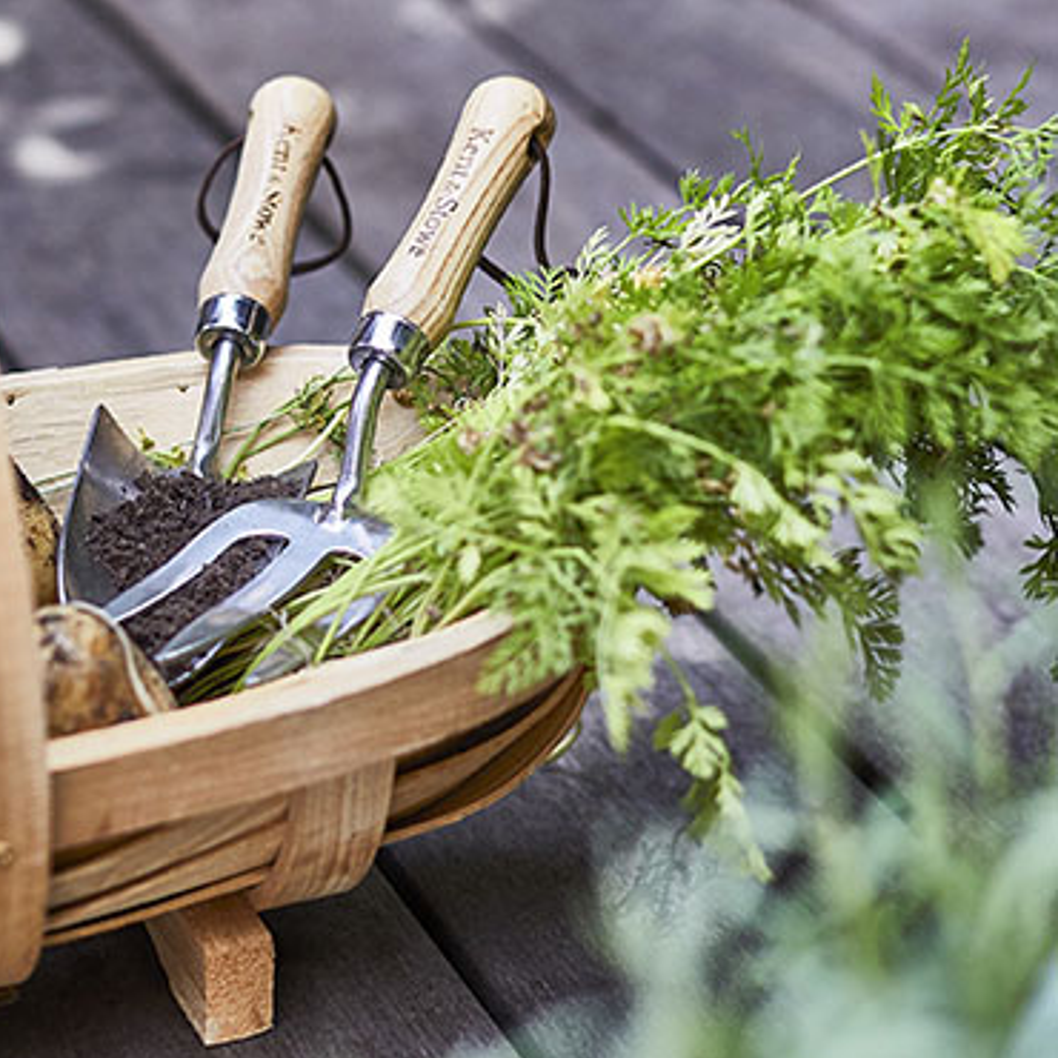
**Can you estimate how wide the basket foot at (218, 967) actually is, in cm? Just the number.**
4.0

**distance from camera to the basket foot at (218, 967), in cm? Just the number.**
143.5

